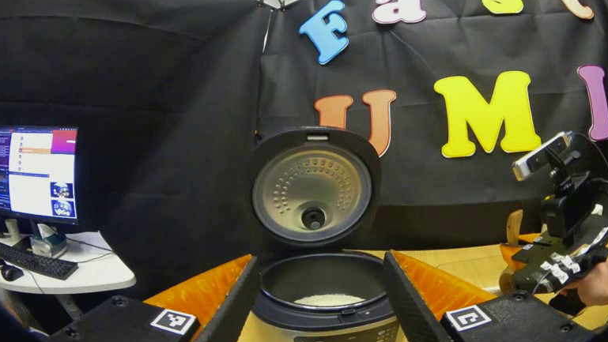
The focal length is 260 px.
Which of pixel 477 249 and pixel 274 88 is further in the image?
pixel 274 88

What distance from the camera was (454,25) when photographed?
1.966 ft

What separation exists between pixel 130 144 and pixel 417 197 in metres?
0.988

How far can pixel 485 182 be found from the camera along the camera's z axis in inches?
23.42

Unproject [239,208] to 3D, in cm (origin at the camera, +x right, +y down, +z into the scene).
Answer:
(-26.1, 17.2, 97.9)

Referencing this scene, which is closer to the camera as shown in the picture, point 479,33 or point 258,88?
point 479,33

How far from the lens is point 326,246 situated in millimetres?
418

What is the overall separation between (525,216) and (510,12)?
77.1 centimetres

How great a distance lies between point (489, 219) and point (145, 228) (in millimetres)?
1145

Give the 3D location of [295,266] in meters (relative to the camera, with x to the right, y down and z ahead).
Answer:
(-0.016, 0.176, 0.380)

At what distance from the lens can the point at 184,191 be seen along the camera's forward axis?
86.3 centimetres

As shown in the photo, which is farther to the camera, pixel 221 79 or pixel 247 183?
pixel 221 79

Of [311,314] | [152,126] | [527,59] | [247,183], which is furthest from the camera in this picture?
[152,126]

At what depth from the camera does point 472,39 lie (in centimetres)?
56.9

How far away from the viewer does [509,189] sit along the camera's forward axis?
1.806 ft

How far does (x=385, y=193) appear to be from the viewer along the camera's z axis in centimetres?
76.8

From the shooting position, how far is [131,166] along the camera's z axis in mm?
755

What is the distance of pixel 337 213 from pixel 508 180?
0.548 metres

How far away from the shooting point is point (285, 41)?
3.371 ft

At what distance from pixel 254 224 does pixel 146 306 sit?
0.325 m

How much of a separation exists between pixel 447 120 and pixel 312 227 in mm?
562

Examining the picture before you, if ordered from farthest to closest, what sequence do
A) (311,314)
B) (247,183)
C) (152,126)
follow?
(152,126) > (247,183) > (311,314)

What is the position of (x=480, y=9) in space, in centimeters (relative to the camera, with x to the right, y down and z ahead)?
(59.4, -61.5, 52.3)
